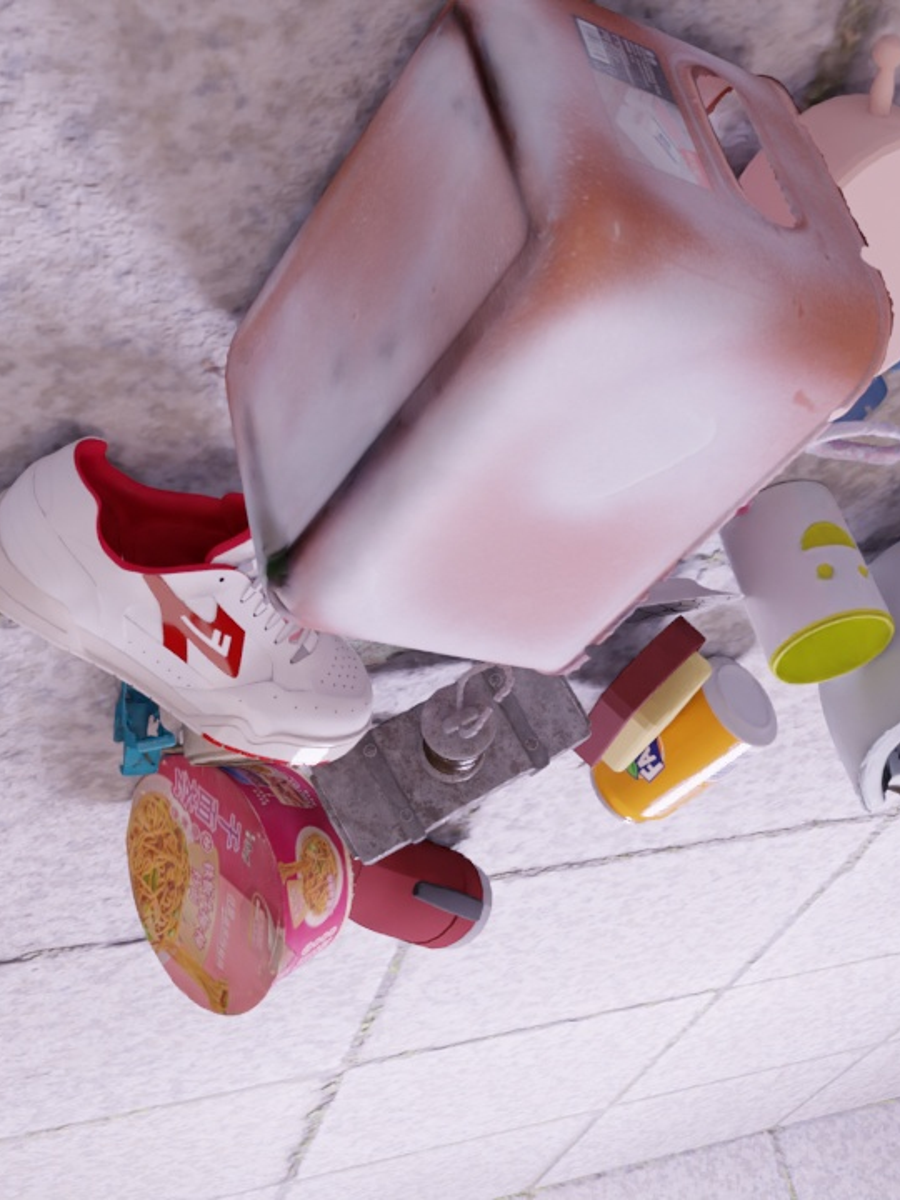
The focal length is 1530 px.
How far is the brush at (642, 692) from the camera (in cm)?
106.1
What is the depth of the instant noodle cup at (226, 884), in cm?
104.5
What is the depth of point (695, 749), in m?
1.13
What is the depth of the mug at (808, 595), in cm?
97.8
